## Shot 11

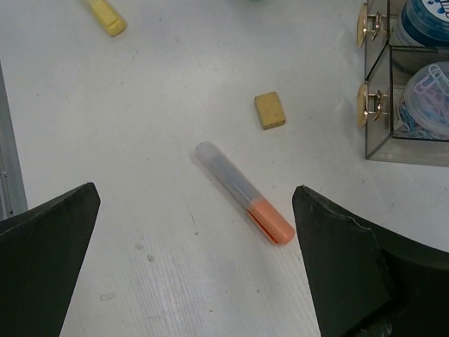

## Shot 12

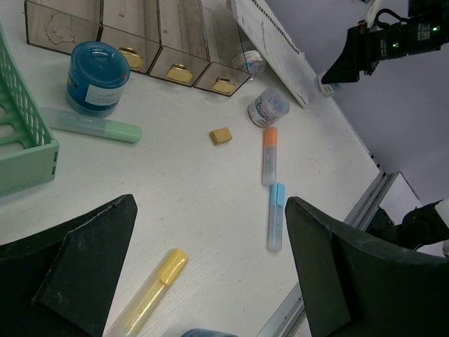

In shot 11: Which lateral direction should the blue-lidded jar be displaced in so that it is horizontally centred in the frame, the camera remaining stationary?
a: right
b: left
b
